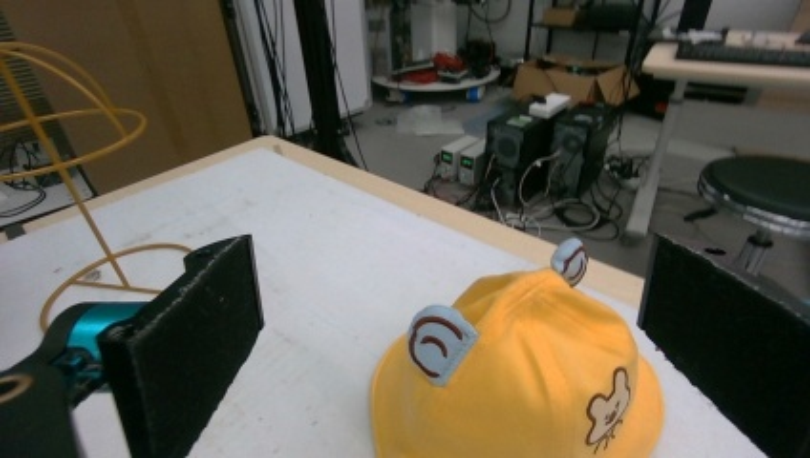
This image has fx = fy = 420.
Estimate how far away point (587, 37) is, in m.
2.924
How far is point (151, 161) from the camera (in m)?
1.874
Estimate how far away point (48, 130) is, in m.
2.040
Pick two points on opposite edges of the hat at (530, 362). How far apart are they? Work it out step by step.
Real size ~ 22.1 cm
Edges: (379, 362), (648, 362)
Size in the image = 648 - 379 = 269 px
